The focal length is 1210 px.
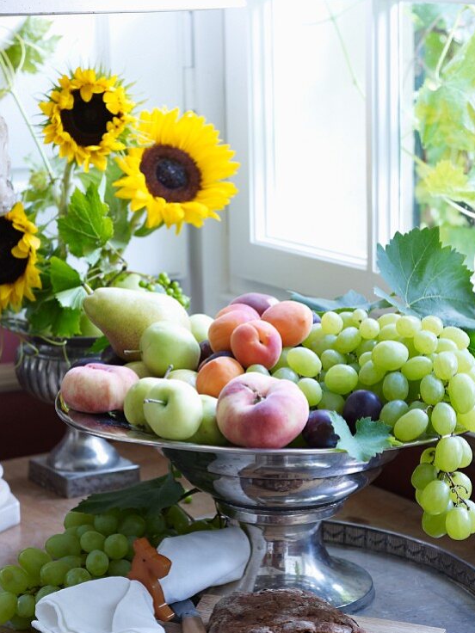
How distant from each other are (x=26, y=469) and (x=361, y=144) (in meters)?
0.61

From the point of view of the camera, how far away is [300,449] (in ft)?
3.24

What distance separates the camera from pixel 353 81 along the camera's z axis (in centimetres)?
158

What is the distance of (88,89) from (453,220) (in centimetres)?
48

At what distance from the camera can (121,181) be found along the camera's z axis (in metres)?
1.35

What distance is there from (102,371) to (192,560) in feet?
0.65

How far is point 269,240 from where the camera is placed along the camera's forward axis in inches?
66.6

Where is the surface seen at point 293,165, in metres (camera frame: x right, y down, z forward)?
(0.08, -0.21, 1.69)

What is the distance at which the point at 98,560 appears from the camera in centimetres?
113

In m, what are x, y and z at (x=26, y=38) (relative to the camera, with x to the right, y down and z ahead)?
(-0.27, -0.36, 1.56)

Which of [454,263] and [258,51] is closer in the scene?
[454,263]

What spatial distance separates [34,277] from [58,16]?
426mm

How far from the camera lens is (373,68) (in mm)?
1467

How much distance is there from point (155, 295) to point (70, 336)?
22 centimetres

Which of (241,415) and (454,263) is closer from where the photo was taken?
(241,415)

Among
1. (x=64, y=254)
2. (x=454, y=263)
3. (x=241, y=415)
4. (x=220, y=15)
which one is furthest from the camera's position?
(x=220, y=15)

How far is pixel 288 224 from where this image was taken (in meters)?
1.69

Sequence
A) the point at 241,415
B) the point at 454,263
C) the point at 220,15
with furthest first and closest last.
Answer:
1. the point at 220,15
2. the point at 454,263
3. the point at 241,415

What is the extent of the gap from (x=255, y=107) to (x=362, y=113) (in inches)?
7.0

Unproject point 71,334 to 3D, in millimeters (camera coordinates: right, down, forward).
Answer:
(-190, 21, 1389)

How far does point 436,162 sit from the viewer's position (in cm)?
149

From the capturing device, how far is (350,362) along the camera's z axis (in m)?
1.12
